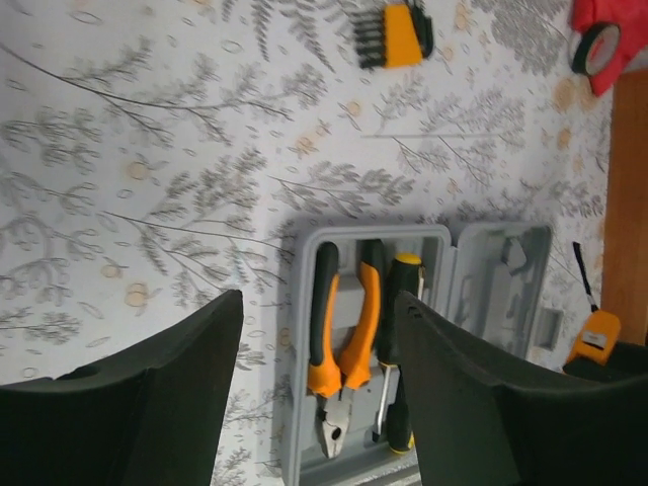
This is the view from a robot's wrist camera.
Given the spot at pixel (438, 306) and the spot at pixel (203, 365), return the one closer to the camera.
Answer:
Looking at the spot at pixel (438, 306) and the spot at pixel (203, 365), what sits nearer the lens is the spot at pixel (203, 365).
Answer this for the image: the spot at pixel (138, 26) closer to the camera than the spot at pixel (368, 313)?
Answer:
yes
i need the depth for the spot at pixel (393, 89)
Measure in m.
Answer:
Relative to the camera, the spot at pixel (393, 89) sits at a depth of 0.263 m.
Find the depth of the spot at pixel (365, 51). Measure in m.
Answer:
The estimated depth of the spot at pixel (365, 51) from the camera is 0.244 m.
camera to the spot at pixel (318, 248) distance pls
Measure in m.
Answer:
The z-distance from the camera to the spot at pixel (318, 248) is 0.243 m.
